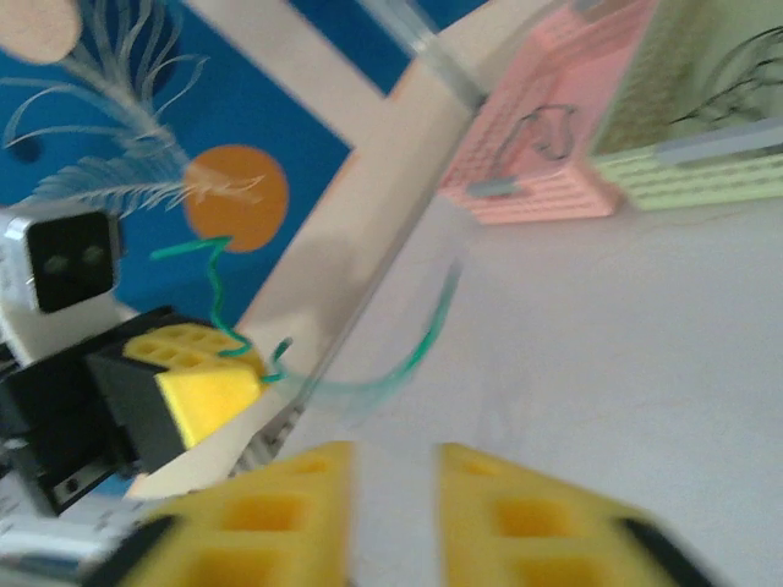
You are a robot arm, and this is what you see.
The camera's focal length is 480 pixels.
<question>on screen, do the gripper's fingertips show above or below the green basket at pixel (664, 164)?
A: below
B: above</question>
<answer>A: below</answer>
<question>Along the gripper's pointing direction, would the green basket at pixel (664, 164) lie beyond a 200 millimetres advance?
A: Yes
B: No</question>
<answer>A: Yes</answer>
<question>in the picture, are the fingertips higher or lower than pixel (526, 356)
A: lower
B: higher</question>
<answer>A: lower</answer>
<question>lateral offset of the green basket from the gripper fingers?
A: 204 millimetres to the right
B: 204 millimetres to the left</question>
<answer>A: 204 millimetres to the right</answer>
